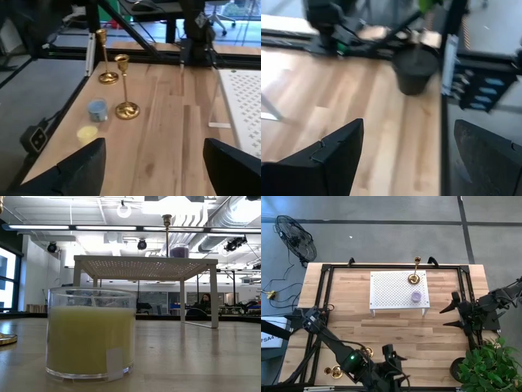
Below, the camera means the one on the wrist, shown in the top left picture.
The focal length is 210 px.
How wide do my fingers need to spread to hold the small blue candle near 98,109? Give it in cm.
4.8cm.

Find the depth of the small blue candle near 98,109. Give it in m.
0.538m.

